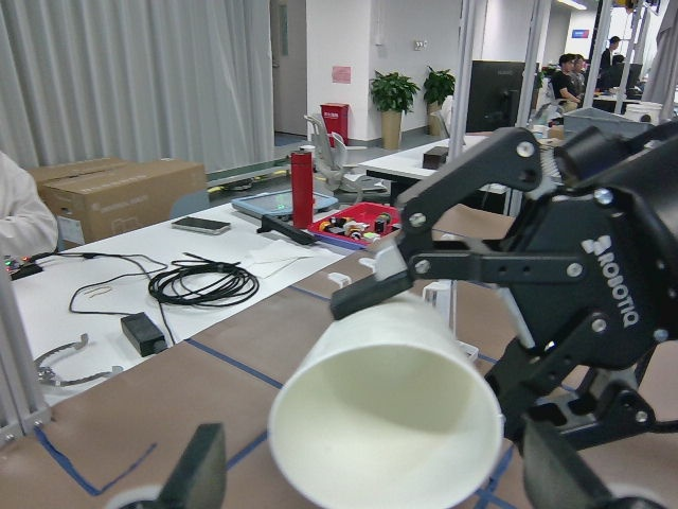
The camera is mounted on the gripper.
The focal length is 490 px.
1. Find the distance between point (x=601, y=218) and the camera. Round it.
0.2 m
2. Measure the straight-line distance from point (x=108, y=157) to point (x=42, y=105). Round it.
0.5 m
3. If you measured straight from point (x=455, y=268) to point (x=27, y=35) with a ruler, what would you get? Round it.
3.7 m
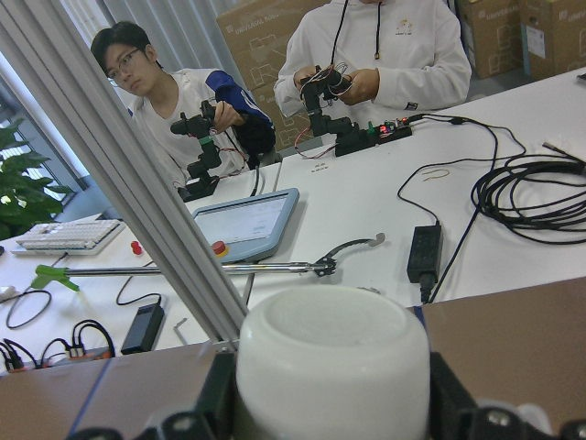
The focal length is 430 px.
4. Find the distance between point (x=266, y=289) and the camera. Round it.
0.8 m
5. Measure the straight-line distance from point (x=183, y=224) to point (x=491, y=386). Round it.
0.4 m
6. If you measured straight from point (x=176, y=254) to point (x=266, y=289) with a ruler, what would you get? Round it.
0.3 m
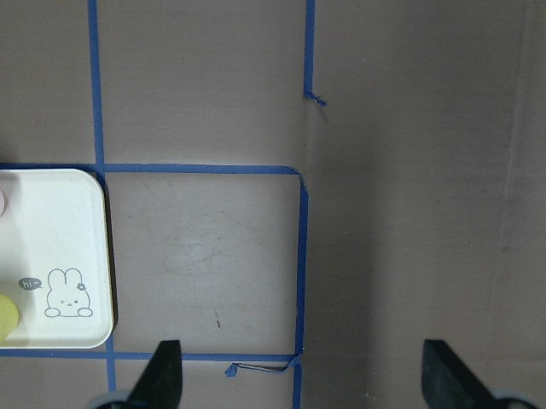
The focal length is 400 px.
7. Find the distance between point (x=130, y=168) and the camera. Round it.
0.5 m
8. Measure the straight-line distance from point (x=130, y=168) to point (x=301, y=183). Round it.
0.2 m
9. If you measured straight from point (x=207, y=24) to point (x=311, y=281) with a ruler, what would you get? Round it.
0.3 m
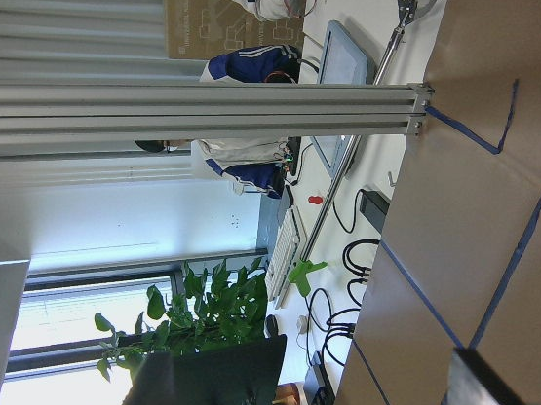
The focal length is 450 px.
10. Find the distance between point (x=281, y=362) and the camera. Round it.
1.1 m
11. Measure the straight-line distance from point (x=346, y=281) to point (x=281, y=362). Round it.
0.3 m
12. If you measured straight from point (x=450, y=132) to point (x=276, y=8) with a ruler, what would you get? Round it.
1.0 m
